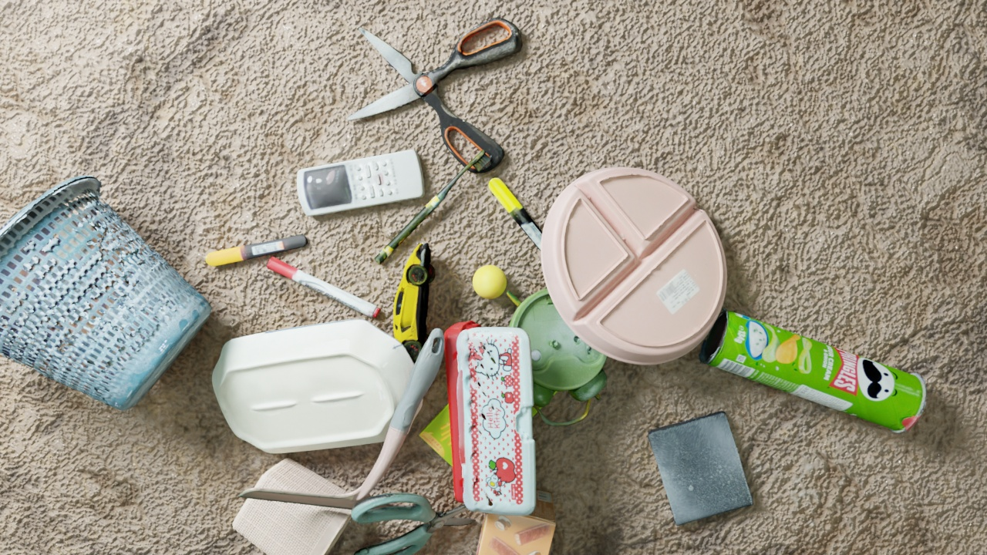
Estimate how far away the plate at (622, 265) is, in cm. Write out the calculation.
Edges: (632, 167), (632, 364)
Real size across the view: about 21.7 cm
Apparent size = 364 - 167 = 197 px
Focal length: about 710 px
Depth = focal length * real size / apparent size = 710 * 21.7 / 197 = 78.2 cm
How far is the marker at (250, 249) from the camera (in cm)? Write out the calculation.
Edges: (205, 261), (306, 239)
Real size across the view: about 12.6 cm
Apparent size = sqrt((306 - 205)^2 + (261 - 239)^2) = 103 px
Depth = focal length * real size / apparent size = 710 * 12.6 / 103 = 86.9 cm
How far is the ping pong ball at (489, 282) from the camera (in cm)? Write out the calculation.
Edges: (472, 282), (507, 282)
Real size across the view: about 4.1 cm
Apparent size = 507 - 472 = 35 px
Depth = focal length * real size / apparent size = 710 * 4.1 / 35 = 83.2 cm
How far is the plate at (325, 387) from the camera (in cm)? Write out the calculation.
Edges: (213, 390), (414, 364)
Real size across the view: about 23.4 cm
Apparent size = sqrt((414 - 213)^2 + (390 - 364)^2) = 203 px
Depth = focal length * real size / apparent size = 710 * 23.4 / 203 = 81.8 cm
